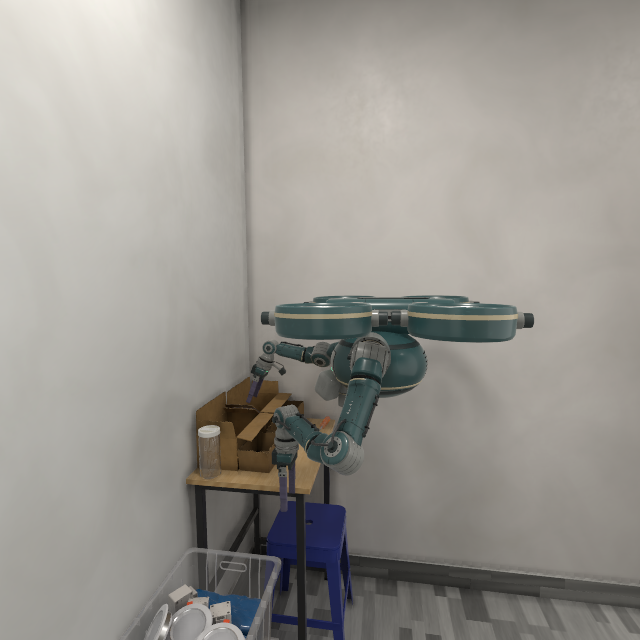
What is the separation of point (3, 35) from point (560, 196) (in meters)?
1.721

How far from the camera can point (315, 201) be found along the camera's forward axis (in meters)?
1.695

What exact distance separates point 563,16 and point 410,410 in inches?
65.07

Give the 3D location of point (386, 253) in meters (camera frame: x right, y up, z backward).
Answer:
(0.285, 0.285, -1.666)

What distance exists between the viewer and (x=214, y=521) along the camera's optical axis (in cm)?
145.6

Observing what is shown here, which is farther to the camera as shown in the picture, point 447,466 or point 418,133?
point 447,466

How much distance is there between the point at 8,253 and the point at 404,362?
2.913 ft

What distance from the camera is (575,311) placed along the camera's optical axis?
156.4 cm

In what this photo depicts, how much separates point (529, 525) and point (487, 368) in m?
0.708

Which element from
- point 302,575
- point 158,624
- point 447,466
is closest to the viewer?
point 158,624

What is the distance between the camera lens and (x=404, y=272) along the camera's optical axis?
1661 millimetres

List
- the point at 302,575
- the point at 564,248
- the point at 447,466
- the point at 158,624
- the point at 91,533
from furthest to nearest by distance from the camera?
the point at 447,466, the point at 564,248, the point at 302,575, the point at 158,624, the point at 91,533

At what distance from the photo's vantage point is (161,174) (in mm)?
1095

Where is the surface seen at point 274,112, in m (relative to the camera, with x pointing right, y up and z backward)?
(-0.198, 0.901, -1.688)

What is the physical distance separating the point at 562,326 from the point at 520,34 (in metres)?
1.152

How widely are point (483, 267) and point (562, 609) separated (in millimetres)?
1464

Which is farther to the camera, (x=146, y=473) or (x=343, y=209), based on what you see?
(x=343, y=209)

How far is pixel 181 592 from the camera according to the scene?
3.580ft

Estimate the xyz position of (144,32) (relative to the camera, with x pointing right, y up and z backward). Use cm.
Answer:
(-45.7, 74.9, -101.3)

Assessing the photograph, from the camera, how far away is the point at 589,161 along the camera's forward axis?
1.506 meters

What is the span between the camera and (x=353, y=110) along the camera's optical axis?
1.633 meters

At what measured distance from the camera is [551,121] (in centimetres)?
151.4

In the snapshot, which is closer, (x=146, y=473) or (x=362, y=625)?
(x=146, y=473)
